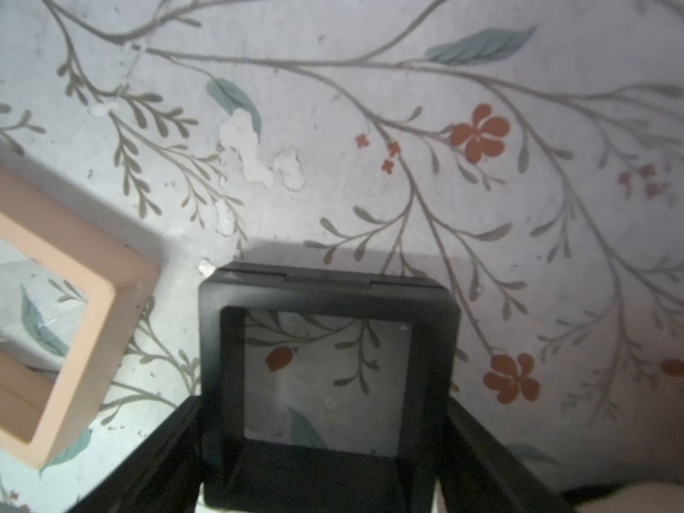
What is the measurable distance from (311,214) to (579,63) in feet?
0.283

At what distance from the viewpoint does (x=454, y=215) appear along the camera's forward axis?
93mm

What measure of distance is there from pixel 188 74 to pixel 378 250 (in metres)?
0.079

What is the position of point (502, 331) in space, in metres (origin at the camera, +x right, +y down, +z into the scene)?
(0.053, 0.023, 0.100)

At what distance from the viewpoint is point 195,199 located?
0.300ft

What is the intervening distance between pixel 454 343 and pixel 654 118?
0.084 m

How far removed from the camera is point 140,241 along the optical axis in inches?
3.71

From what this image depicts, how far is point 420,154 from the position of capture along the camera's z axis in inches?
3.53

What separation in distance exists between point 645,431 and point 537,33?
12.5 cm

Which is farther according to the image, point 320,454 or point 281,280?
point 320,454

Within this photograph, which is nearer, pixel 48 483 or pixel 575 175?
pixel 575 175

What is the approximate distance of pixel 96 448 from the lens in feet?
0.360

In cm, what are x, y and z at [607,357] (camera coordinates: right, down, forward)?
(8.7, 3.1, 10.2)

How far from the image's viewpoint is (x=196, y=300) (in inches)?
3.86

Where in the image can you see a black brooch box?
[329,293]

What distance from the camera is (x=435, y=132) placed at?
8.9 cm

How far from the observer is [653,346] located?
0.102 meters
